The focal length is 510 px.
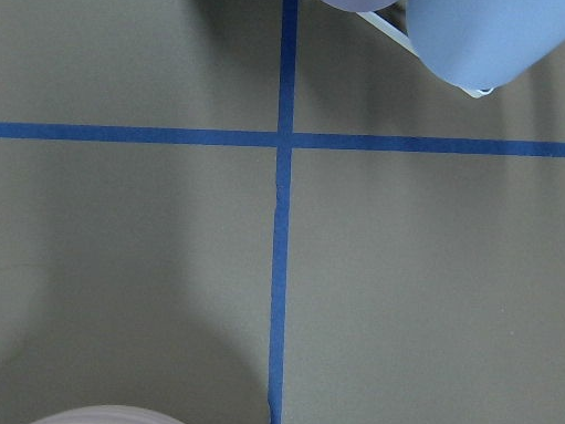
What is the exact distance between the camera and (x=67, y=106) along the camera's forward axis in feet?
1.107

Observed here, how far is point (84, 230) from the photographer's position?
0.342 metres

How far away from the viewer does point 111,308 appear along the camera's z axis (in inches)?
13.60

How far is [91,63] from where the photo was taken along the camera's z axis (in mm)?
336

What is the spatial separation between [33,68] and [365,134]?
0.223m

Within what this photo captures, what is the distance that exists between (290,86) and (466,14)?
0.132 m

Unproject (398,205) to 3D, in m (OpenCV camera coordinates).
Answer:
(0.079, -0.004, 0.348)

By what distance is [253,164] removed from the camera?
34.4 cm

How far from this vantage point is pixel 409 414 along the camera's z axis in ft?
1.168

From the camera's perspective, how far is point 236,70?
1.115 ft

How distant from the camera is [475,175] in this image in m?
0.349

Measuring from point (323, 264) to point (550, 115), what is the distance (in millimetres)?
183

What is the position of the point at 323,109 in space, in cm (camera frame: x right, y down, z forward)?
(2.7, -6.9, 34.3)

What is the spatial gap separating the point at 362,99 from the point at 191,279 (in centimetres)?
16.7

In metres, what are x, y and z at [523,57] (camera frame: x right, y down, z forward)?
(0.114, -0.073, 0.244)

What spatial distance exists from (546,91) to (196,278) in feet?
0.880

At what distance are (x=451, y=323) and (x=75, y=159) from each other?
0.279 metres

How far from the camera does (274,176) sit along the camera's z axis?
0.344 m
